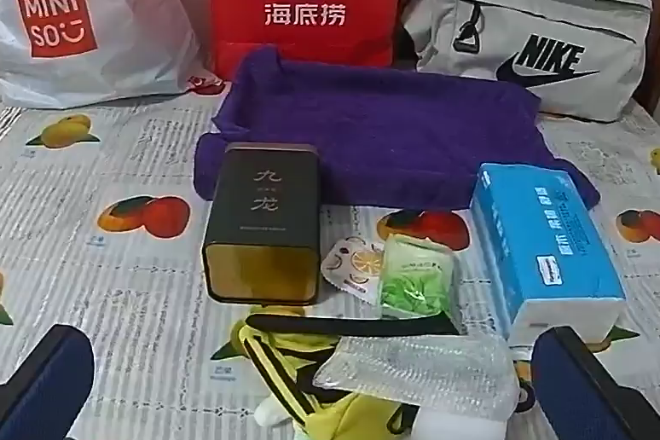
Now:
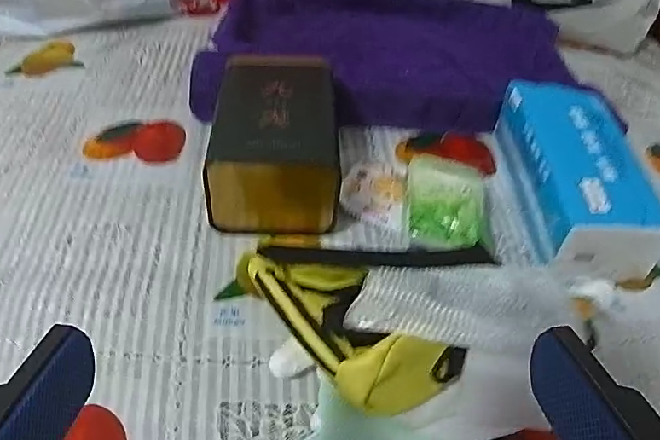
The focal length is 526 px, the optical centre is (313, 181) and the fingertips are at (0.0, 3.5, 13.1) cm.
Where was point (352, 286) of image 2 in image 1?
[327, 350]
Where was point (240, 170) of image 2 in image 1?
[234, 248]
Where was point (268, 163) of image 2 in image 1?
[257, 244]
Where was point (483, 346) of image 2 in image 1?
[433, 404]
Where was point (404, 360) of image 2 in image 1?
[362, 414]
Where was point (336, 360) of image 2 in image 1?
[305, 413]
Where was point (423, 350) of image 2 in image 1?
[378, 406]
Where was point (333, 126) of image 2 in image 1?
[316, 210]
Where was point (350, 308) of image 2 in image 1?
[318, 370]
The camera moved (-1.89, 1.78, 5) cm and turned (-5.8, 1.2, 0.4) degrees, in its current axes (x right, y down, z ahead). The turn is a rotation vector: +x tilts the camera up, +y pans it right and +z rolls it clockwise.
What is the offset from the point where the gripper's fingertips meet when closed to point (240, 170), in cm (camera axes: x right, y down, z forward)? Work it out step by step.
Same point in image 1: (234, 248)
Lens distortion: too large to triangulate
Depth: about 30.2 cm
Right of the camera = (x - centre x) * depth / focal length = (240 - 313) * 30.2 / 526 = -4.2 cm
Down from the camera = (y - centre y) * depth / focal length = (170 - 181) * 30.2 / 526 = -0.6 cm
Offset = (right, down, depth) - fingertips = (-4.2, -0.6, 30.2) - (0.0, 3.5, 13.1) = (-4.2, -4.1, 17.1) cm
Would the fingertips close on that exact spot? no
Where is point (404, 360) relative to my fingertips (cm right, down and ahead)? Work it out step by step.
Same point in image 1: (362, 414)
Lens distortion: significant, but it mostly cancels in the depth
Corrected for the turn = (362, 414) rotated by (5.8, -1.2, -0.4) degrees = (351, 352)
Shift in x = 351 - 404 = -53 px
Pixels from centre = 351 - 313 = 38 px
Depth = (focal length * move right - pixels from centre * move ahead) / shift = (526 * (-1.89) - 38 * 5) / (-53) = (-994.14 - 190) / (-53) = -1184.14 / (-53) = 22.3 cm
Right of the camera: about 4.1 cm
Down from the camera: about 8.0 cm
Offset = (right, down, depth) - fingertips = (4.1, 8.0, 22.3) - (0.0, 3.5, 13.1) = (4.1, 4.5, 9.2) cm
Would the fingertips close on that exact spot? no
